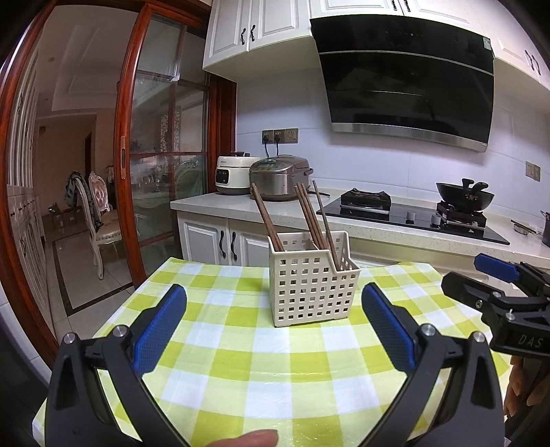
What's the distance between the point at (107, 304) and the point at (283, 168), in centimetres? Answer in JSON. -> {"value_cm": 174.6}
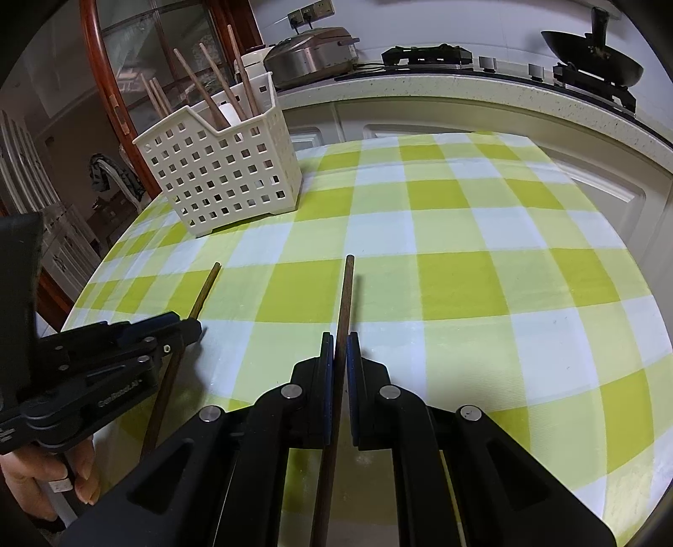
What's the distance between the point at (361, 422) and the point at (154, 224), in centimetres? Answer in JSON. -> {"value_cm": 48.8}
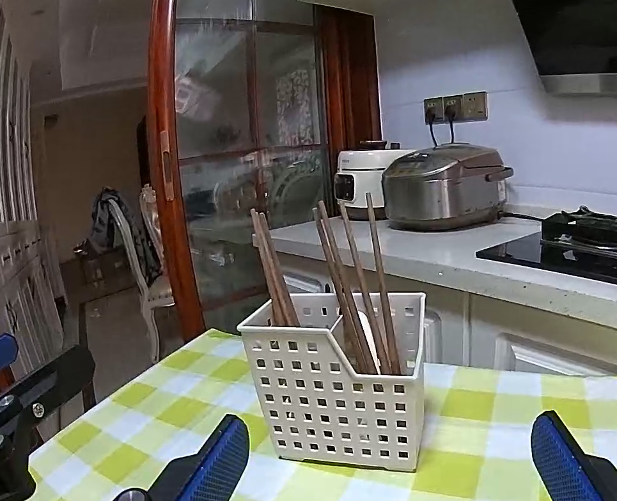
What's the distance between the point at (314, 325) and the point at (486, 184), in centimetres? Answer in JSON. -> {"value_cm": 73.9}
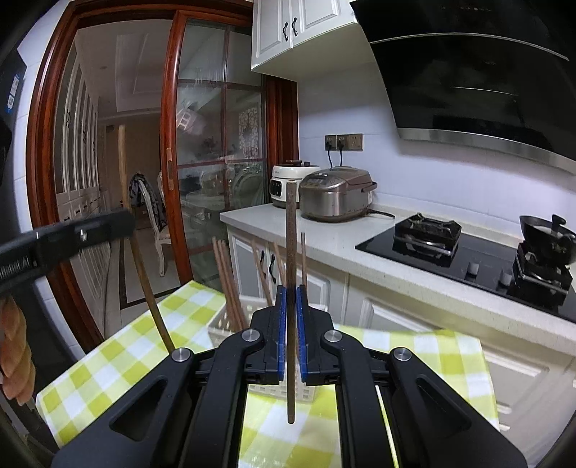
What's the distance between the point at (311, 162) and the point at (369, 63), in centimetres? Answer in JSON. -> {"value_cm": 72.7}
